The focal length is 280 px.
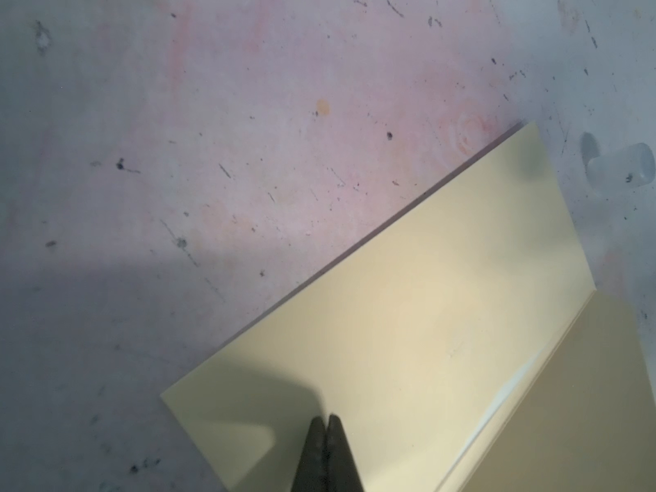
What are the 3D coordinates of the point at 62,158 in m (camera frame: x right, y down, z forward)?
(-0.074, -0.023, 0.077)

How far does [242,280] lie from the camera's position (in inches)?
3.61

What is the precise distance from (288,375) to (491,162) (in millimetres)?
145

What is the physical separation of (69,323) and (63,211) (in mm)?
29

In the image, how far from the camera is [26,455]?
0.06 m

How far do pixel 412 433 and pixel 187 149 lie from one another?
5.14 inches

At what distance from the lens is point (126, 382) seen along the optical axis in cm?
7.4

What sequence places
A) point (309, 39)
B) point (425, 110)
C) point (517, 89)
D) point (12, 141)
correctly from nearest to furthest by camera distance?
point (12, 141), point (309, 39), point (425, 110), point (517, 89)

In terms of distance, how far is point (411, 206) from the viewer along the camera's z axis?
0.13 m

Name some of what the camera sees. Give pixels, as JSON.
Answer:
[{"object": "small clear cap", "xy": [621, 169]}]

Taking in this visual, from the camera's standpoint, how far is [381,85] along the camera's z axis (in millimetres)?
130

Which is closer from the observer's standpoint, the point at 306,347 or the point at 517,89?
the point at 306,347

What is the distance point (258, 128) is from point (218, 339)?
0.230 feet

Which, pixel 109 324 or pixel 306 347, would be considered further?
pixel 306 347

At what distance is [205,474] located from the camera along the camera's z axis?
3.08 inches

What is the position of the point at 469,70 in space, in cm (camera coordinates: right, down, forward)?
(7.6, -8.8, 15.8)

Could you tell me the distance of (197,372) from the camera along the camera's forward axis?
82 mm

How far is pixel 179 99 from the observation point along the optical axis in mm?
93
